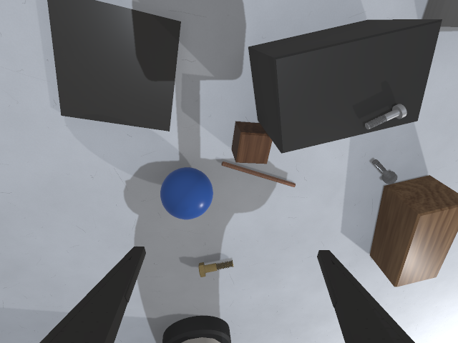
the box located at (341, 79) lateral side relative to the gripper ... right
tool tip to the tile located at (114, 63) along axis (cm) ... 9
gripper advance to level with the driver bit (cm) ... 10
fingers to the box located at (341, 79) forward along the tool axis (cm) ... 5
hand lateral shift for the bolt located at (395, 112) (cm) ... right: 9
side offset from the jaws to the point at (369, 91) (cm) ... right: 7
